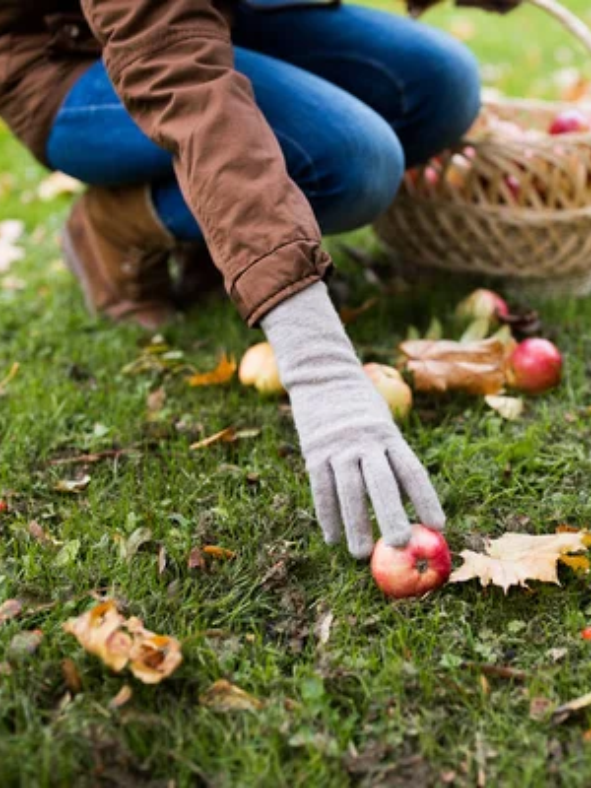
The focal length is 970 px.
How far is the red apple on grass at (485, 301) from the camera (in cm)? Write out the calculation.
Edges: (457, 306), (508, 308)
Physical size ≈ 13.5 cm
Size in the image = √((508 − 457)² + (308 − 306)²) = 51 px
Distance from the camera = focal length × physical size / size in the image = 970 × 13.5 / 51 = 256.8 cm
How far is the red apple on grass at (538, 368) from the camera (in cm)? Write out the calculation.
Edges: (535, 337), (535, 394)
Physical size ≈ 13.2 cm
Size in the image = 394 − 337 = 57 px
Distance from the camera = focal length × physical size / size in the image = 970 × 13.2 / 57 = 224.6 cm
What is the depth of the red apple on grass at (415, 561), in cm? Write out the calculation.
Edges: (370, 561), (451, 561)
Physical size ≈ 13.1 cm
Size in the image = 451 − 370 = 81 px
Distance from the camera = focal length × physical size / size in the image = 970 × 13.1 / 81 = 156.9 cm
